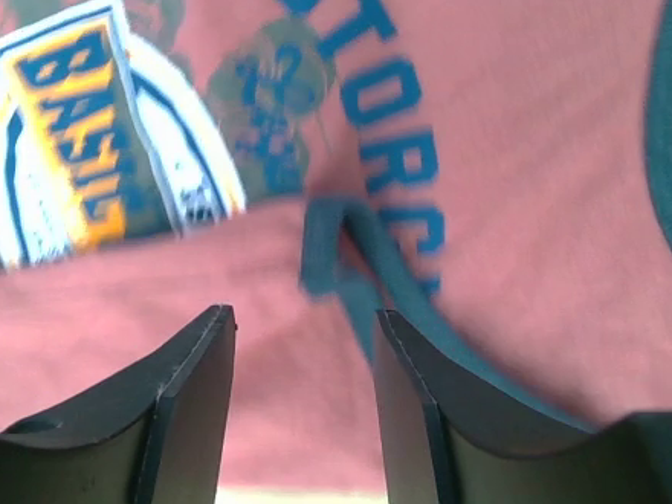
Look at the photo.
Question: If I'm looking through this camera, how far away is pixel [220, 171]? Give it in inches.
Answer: Around 9.0 inches.

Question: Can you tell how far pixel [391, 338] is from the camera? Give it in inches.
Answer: Around 4.9 inches.

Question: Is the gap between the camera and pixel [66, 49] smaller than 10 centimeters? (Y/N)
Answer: N.

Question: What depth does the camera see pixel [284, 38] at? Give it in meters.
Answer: Around 0.207 meters.

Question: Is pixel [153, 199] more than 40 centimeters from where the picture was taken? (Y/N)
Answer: N.

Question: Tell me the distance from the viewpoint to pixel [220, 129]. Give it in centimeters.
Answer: Around 22.4 centimeters.

